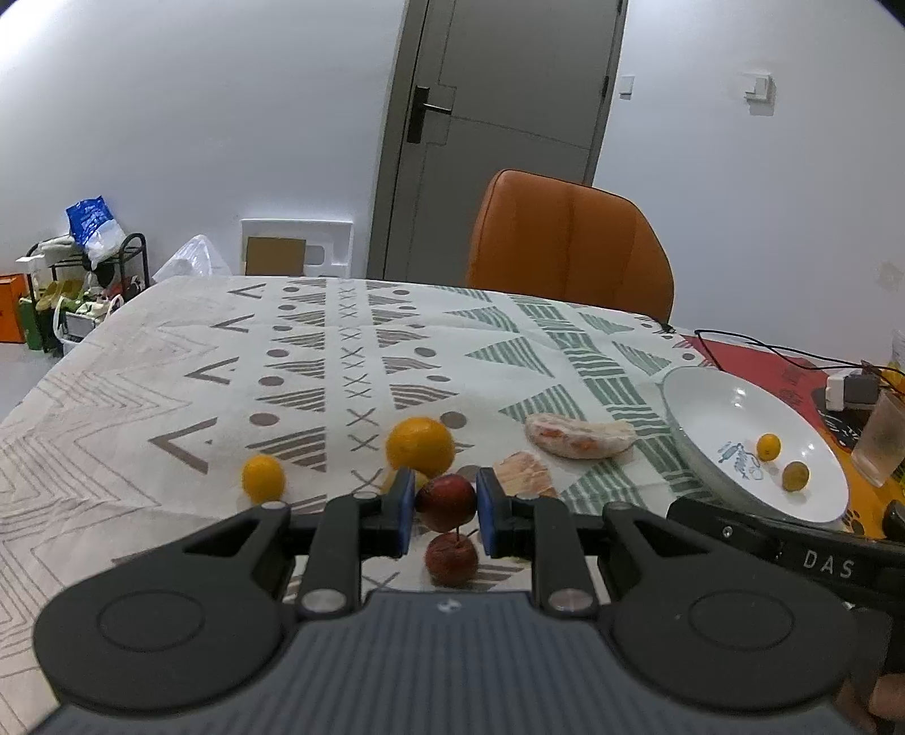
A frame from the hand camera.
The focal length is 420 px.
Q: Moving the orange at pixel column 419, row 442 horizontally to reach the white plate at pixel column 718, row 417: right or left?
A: right
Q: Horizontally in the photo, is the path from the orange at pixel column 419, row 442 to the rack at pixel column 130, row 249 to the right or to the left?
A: left
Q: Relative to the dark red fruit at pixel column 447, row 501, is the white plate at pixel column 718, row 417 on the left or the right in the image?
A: right
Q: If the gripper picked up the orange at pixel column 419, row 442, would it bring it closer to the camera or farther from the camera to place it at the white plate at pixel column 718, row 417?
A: farther
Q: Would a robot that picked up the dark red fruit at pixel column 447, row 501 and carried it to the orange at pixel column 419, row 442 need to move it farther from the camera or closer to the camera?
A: farther
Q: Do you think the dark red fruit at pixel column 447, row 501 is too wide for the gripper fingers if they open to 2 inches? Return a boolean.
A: False
